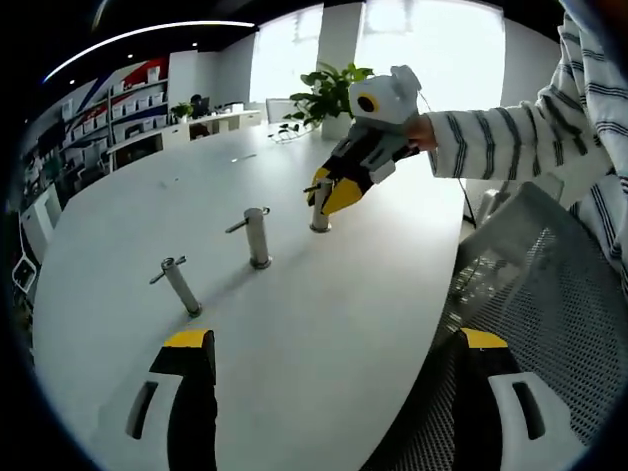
Say the depth of the surface at (227, 133).
0.976 m
camera to the surface at (167, 244) distance pls
0.254 m
Say the depth of the surface at (344, 132).
0.832 m
From this vantage point, how far off is the surface at (415, 352)?
0.154 m
Give me the range from the camera to the surface at (344, 322).
0.182 m
I'd like the distance from the camera to the surface at (271, 129).
1.034 m
Estimate how far the surface at (415, 352) lies from the surface at (264, 398) in the physical scene.
0.134 m
What is the distance between the surface at (167, 244) and the surface at (227, 133), measured point to point?
0.947 m
